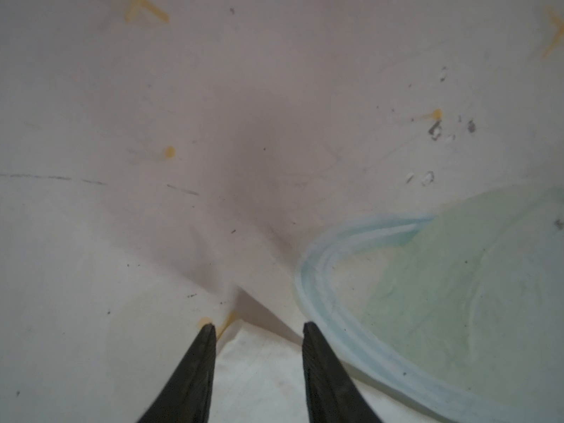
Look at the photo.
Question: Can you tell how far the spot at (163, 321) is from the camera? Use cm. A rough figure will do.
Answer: The depth is 11 centimetres.

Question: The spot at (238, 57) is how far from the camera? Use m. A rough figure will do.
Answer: I'd estimate 0.10 metres.

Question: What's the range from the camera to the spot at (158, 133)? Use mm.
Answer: 93 millimetres from the camera.

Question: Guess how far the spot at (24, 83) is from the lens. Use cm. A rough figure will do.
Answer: Estimated at 8 centimetres.

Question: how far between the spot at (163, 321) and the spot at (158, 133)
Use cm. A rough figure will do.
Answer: Estimated: 8 centimetres.

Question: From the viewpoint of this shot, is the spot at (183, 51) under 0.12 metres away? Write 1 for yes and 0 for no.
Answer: 1

